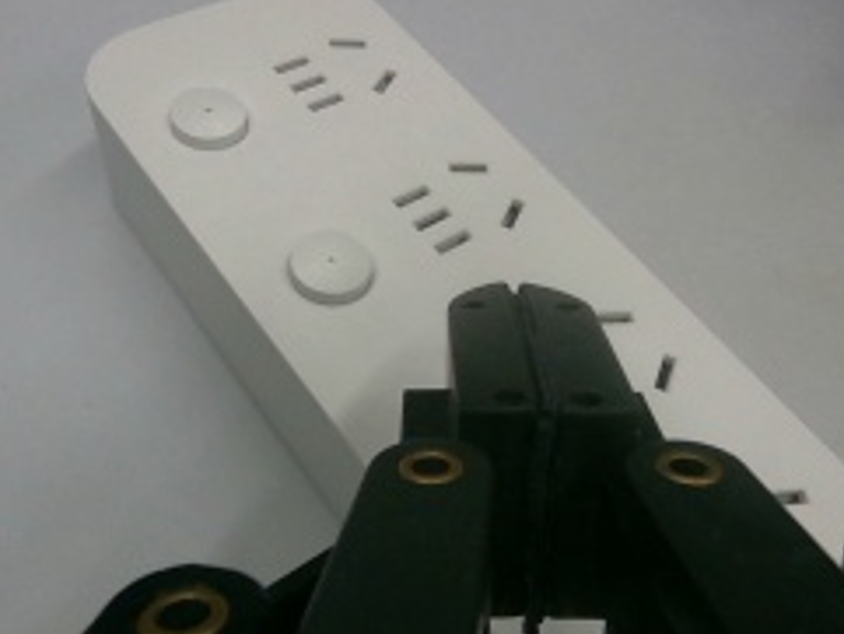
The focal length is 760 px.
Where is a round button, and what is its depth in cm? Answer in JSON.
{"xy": [208, 113], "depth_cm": 14.4}
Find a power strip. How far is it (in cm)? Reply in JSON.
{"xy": [330, 194], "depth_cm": 14.1}
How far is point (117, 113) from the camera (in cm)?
14.3
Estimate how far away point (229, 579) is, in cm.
6.5
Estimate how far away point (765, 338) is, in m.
0.180
